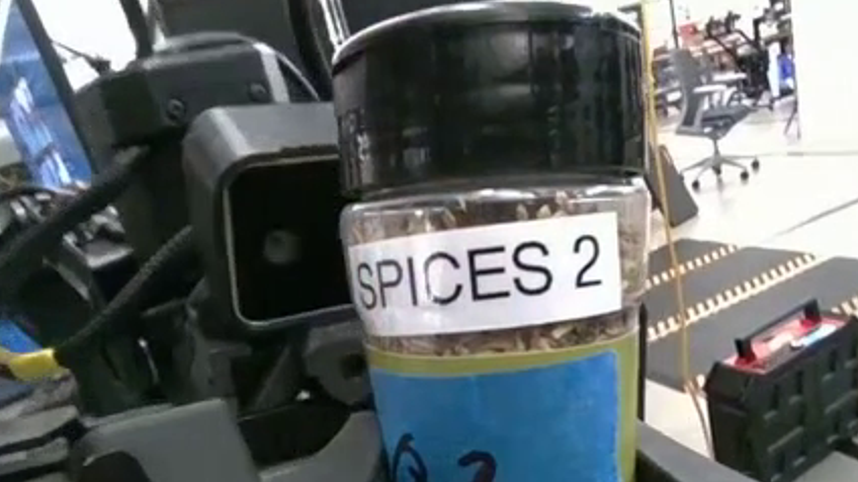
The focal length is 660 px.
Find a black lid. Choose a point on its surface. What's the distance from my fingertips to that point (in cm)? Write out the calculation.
Where the fingertips would meet: pixel (504, 443), depth ≈ 10.9 cm
Black lid: pixel (486, 88), depth ≈ 7.6 cm
Ahead = object depth − fingertip depth = 7.6 − 10.9 = -3.3 cm
Right of the fingertips ≈ -0.5 cm
Down from the fingertips ≈ -4.7 cm
Total distance = √(ahead² + right² + down²) = √((-3.3)² + (-0.5)² + (-4.7)²) = 5.8 cm
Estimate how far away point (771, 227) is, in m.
4.537
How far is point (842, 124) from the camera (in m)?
5.203
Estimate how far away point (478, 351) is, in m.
0.079
